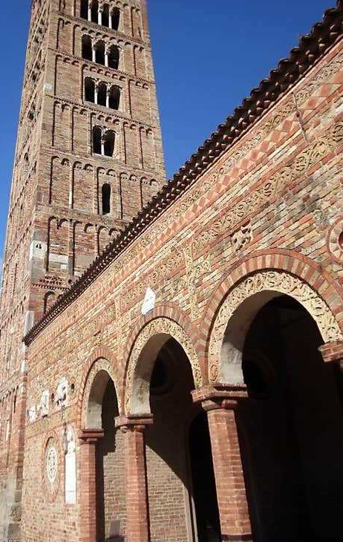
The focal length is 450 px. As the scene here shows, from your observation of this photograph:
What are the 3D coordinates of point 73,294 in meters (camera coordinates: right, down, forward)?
(-2.56, 0.58, 11.48)

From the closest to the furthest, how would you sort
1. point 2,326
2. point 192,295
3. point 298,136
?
point 298,136 < point 192,295 < point 2,326

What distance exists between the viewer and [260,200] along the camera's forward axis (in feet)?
19.4

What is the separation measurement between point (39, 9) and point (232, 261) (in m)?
25.2

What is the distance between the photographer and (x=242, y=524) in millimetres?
5641

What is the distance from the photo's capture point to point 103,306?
9833mm

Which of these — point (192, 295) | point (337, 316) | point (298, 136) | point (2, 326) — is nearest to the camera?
point (337, 316)

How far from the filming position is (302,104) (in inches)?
219

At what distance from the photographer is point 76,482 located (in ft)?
33.0

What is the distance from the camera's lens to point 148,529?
26.1 feet

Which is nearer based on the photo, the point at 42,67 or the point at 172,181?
the point at 172,181

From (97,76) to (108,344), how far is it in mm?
16392

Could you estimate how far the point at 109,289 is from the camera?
969 centimetres

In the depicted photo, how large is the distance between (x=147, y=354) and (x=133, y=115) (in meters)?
16.1

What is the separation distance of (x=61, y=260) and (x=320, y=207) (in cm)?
1284

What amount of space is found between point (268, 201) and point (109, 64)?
20490 mm

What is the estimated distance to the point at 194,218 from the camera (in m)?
7.19

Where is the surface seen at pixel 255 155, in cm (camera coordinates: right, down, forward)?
(110, -157, 612)

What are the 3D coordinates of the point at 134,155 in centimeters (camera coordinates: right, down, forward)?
(-177, -542, 2059)

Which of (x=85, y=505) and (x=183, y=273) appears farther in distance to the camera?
(x=85, y=505)

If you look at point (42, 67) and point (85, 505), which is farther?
point (42, 67)

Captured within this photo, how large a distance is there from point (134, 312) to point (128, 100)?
16.1 metres

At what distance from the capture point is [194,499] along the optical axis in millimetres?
10926
